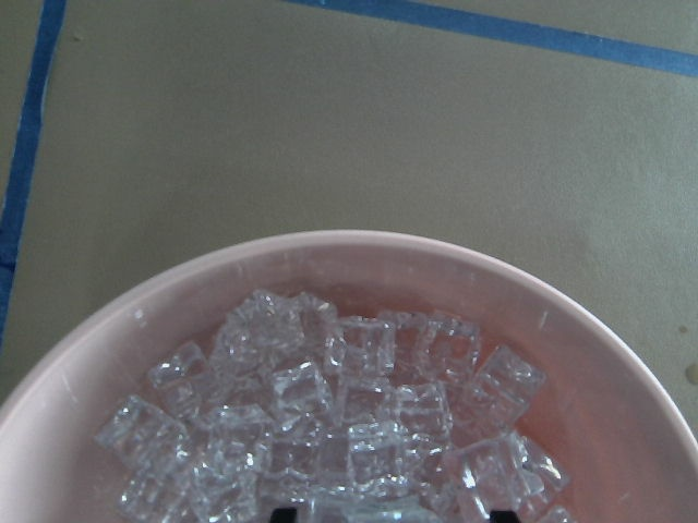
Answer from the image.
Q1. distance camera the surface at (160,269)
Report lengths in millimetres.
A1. Around 220 mm.

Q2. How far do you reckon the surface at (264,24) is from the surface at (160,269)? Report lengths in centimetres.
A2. That's roughly 11.8 cm.

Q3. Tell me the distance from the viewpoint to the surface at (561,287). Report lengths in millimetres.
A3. It's about 230 mm away.

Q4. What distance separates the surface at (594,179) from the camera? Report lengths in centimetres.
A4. The depth is 23.2 cm.

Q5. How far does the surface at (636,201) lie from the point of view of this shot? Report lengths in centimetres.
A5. Around 23.3 cm.

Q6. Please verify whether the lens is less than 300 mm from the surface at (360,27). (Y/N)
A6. Y

